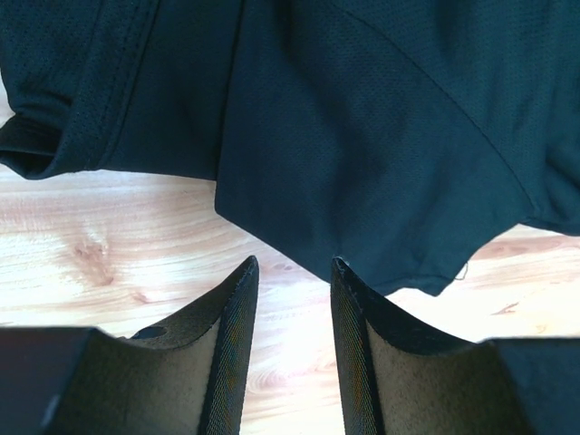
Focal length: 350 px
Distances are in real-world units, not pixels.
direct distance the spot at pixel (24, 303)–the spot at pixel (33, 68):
10.7 centimeters
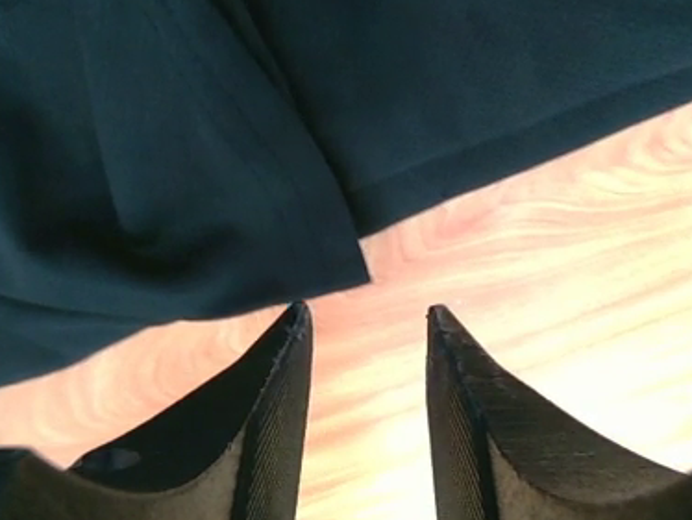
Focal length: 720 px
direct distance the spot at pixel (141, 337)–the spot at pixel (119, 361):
1.4 centimeters
